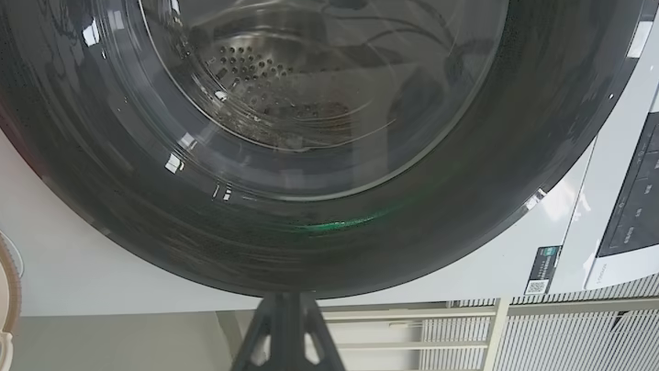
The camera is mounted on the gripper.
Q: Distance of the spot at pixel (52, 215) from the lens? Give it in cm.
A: around 42.1 cm
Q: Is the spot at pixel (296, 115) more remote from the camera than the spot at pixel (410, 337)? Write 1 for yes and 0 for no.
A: 0
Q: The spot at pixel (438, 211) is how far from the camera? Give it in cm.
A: around 42.2 cm
